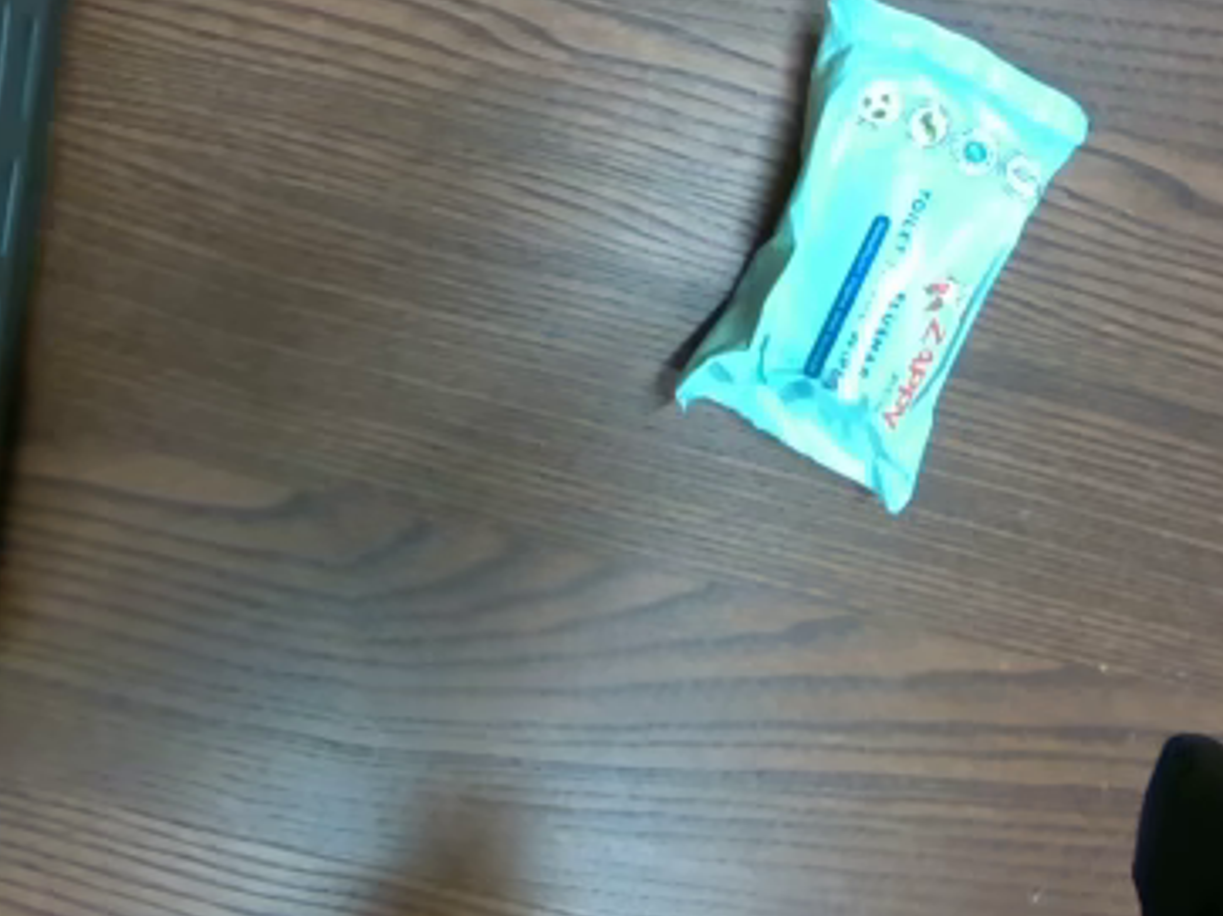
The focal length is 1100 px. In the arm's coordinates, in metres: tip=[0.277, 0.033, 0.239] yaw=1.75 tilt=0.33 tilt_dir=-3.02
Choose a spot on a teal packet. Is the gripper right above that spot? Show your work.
Teal packet: pixel (940, 136)
Where the gripper would land: (526, 415)
Offset right in the image ≈ 0.114 m
Offset up in the image ≈ 0.083 m
Image right, in the arm's axes = (cos(yaw), sin(yaw)) = (cos(1.75), sin(1.75)) = (-0.178, 0.984)
Image up, in the arm's axes = (-sin(yaw), cos(yaw)) = (-0.984, -0.178)
Move = offset right × image right + offset up × image up = 0.114 × (-0.178, 0.984) + 0.083 × (-0.984, -0.178) = (-0.102, 0.097) m
Goal = tip + move = (0.277, 0.033) + (-0.102, 0.097) = (0.175, 0.130) m
Distance to move = √((-0.102)² + 0.097²) = 0.141 m
Lined up (within 0.02 m)? 0.141 ≥ 0.02, so no
